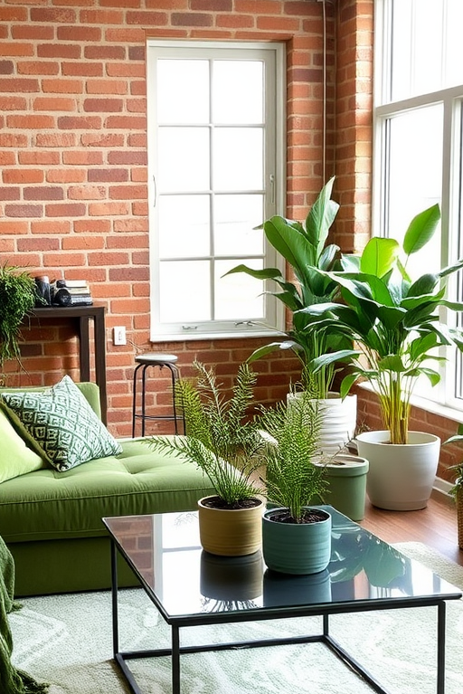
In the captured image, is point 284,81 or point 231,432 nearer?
point 231,432

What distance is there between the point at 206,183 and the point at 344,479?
7.79ft

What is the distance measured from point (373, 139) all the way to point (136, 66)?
4.62 feet

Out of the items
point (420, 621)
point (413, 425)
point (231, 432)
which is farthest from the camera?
point (413, 425)

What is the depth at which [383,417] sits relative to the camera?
5424 millimetres

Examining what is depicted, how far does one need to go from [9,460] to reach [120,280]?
2.43 m

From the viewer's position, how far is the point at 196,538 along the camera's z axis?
316 cm

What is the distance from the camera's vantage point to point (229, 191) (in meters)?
6.36

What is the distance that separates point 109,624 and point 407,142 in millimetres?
3392

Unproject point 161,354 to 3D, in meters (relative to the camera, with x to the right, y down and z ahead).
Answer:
(-0.40, 0.04, 6.10)

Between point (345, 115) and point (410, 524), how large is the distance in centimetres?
257

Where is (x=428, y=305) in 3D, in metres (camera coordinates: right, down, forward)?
(0.84, -0.18, 4.67)

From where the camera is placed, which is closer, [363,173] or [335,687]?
[335,687]

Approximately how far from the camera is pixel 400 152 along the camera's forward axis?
5981 mm

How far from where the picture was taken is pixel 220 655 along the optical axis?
10.9 ft

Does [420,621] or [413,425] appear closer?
[420,621]

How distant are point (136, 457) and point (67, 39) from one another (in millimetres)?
2756

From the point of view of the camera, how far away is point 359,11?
5.99 metres

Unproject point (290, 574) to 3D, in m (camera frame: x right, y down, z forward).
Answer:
(0.15, 0.59, 2.78)

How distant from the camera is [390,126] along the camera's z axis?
6.02 m

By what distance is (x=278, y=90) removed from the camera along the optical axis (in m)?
6.39

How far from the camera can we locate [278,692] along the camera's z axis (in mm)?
3017

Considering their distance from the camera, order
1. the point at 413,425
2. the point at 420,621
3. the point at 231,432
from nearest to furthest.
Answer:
the point at 231,432, the point at 420,621, the point at 413,425
